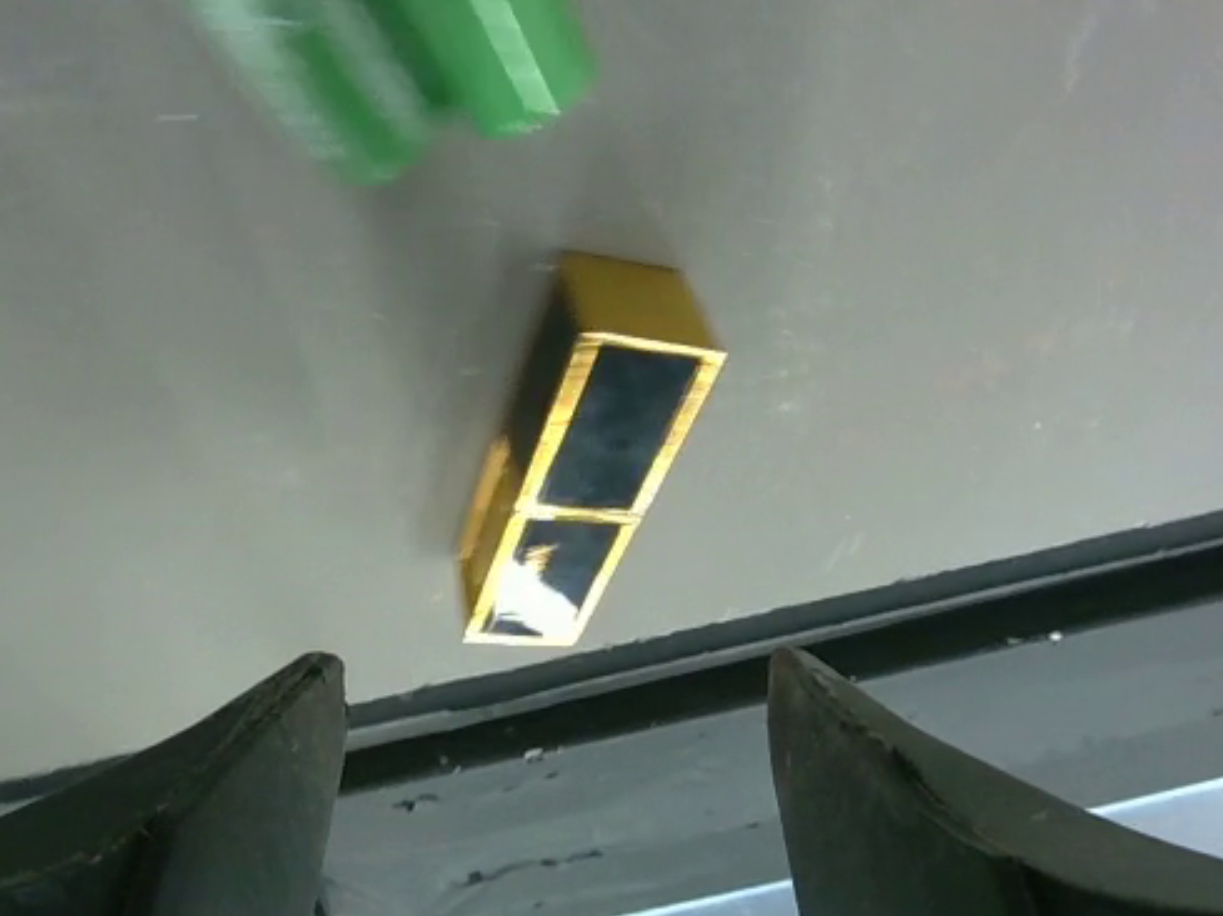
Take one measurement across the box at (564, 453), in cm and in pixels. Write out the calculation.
True size ≈ 2.9 cm
Endpoints: (504, 432), (659, 488)
Apparent size = √((659 − 504)² + (488 − 432)²) = 165 px
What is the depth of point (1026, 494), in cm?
22.6
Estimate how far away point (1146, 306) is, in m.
0.19
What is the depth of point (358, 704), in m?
0.24
